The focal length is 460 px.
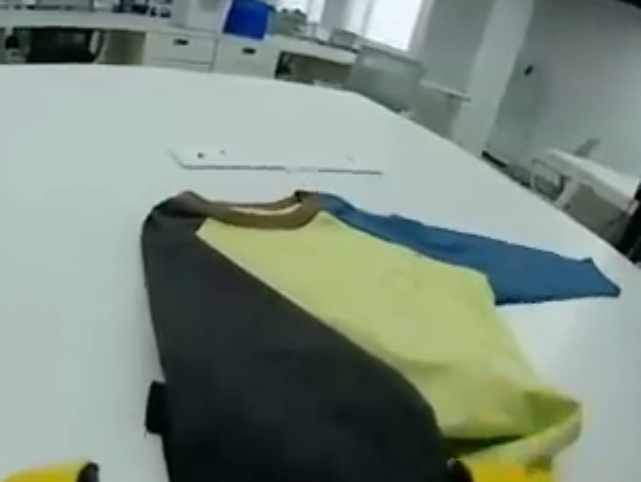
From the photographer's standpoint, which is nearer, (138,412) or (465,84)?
(138,412)

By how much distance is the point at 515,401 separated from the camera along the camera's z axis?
212 millimetres

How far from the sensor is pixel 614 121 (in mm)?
4093

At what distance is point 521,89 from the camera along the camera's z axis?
15.933 ft

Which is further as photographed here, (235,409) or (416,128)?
(416,128)

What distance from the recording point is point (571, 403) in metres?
0.20

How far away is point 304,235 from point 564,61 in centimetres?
536.5

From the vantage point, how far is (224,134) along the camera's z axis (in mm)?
608

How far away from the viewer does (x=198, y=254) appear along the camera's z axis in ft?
0.95

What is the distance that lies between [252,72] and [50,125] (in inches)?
84.55

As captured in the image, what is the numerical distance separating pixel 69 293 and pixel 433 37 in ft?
15.66

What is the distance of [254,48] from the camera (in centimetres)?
240.7

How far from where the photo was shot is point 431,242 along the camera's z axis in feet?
1.55

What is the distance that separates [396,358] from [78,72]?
2.824 ft

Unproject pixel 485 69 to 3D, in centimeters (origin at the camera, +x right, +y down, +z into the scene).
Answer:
(165.4, -170.2, 409.2)

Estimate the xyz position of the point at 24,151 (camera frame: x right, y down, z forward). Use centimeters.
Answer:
(-31.3, -10.3, 40.8)

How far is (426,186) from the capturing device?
66.3 cm

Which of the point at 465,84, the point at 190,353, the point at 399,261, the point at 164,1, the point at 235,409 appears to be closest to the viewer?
the point at 235,409

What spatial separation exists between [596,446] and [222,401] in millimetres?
270

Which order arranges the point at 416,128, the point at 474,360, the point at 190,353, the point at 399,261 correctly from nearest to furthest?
the point at 190,353 → the point at 474,360 → the point at 399,261 → the point at 416,128

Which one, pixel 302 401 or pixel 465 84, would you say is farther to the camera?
pixel 465 84

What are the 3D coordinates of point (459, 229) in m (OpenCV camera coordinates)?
(0.172, -0.016, 0.545)

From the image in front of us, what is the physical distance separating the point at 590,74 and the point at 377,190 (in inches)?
199.58
